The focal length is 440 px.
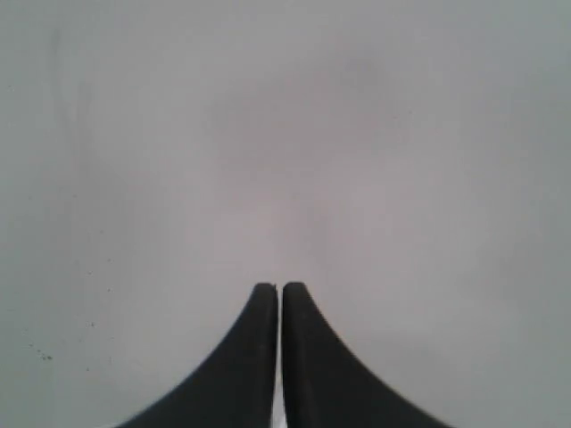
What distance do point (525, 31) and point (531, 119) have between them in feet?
0.435

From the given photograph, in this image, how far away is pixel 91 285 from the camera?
2.376 feet

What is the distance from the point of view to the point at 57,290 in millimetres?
732

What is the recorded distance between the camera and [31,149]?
0.761 m

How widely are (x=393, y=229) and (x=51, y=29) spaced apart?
0.676 meters

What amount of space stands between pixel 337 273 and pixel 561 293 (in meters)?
0.310

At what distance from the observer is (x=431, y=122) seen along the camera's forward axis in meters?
0.668

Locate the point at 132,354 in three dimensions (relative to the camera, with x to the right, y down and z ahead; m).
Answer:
(-0.241, 0.253, 0.704)

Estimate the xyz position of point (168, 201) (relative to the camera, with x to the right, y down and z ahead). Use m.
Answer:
(-0.189, 0.010, 0.717)

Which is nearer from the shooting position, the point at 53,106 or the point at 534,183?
the point at 534,183

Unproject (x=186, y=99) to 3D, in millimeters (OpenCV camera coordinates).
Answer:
(-162, -159, 729)

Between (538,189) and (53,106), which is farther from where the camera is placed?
(53,106)

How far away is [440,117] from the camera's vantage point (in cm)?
66.7

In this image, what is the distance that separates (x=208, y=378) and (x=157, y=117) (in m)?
0.708

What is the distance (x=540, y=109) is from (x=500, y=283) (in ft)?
0.855

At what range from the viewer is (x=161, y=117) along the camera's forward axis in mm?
732

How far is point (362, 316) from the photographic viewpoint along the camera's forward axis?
2.150ft

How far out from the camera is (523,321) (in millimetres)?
623

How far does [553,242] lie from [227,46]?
57.5 centimetres

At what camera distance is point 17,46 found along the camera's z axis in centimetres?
78.5
